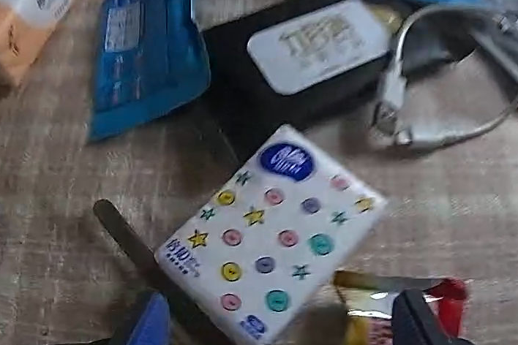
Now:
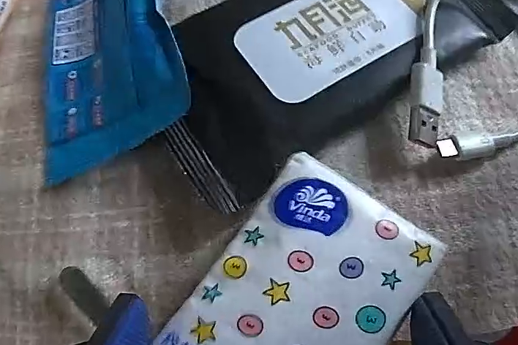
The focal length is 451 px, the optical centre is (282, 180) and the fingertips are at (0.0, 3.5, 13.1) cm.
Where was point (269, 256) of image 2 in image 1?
[251, 191]
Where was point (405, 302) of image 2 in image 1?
[350, 237]
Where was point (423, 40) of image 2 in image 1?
[392, 54]
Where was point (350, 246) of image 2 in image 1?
[312, 191]
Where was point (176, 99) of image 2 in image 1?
[199, 84]
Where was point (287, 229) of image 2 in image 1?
[267, 174]
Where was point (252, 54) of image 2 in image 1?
[260, 56]
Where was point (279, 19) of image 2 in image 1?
[283, 32]
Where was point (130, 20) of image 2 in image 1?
[169, 22]
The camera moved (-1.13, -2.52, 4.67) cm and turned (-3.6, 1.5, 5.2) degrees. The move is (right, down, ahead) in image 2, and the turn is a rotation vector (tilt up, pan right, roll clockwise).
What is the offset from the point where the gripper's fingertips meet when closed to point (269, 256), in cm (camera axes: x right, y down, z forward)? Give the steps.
In image 1: (251, 191)
Lens distortion: small
Without the rotation = (251, 191) rotated by (3.6, -1.5, -5.2) degrees = (239, 166)
Parallax in y = 166 - 256 = -90 px
Pixels from centre = 166 - 180 = -14 px
Depth = (focal length * move down - pixels from centre * move ahead) / parallax = (451 * (-2.52) - (-14) * 4.67) / (-90) = (-1136.52 - (-65.38)) / (-90) = -1071.14 / (-90) = 11.9 cm
Right of the camera = (x - centre x) * depth / focal length = (269 - 282) * 11.9 / 451 = -0.3 cm
Down from the camera = (y - centre y) * depth / focal length = (256 - 180) * 11.9 / 451 = 2.0 cm
From the fingertips = (right, down, depth) - fingertips = (-0.3, 2.0, 11.9) - (0.0, 3.5, 13.1) = (-0.3, -1.5, -1.2) cm
Would closing now pinch that exact spot? maybe
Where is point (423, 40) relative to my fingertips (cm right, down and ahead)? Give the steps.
In image 1: (392, 54)
Lens distortion: noticeable, but triangulation still works here
Without the rotation = (392, 54) rotated by (3.6, -1.5, -5.2) degrees = (368, 15)
Parallax in x = 368 - 423 = -55 px
Pixels from centre = 368 - 282 = 86 px
Depth = (focal length * move right - pixels from centre * move ahead) / parallax = (451 * (-1.13) - 86 * 4.67) / (-55) = (-509.63 - 401.62) / (-55) = -911.25 / (-55) = 16.6 cm
Right of the camera ≈ 5.6 cm
Down from the camera ≈ -5.5 cm
From the fingertips = (right, down, depth) - fingertips = (5.6, -5.5, 16.6) - (0.0, 3.5, 13.1) = (5.6, -9.0, 3.5) cm
Would closing now pinch that exact spot? no
